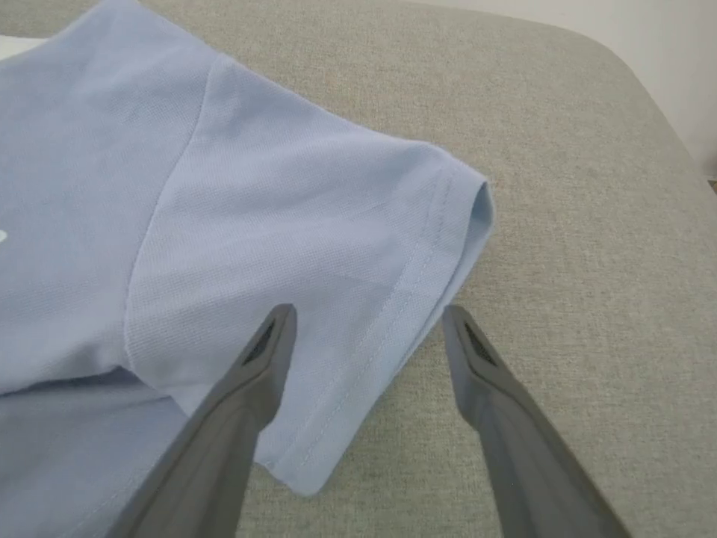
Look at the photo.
sensor-to-pixel x=285, y=335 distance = 9.5 cm
foreground pick, pixel x=576, y=292 vs pixel x=117, y=257 = Pixel x=117, y=257
dist pixel x=576, y=292 to pixel x=117, y=257 = 20.7 cm
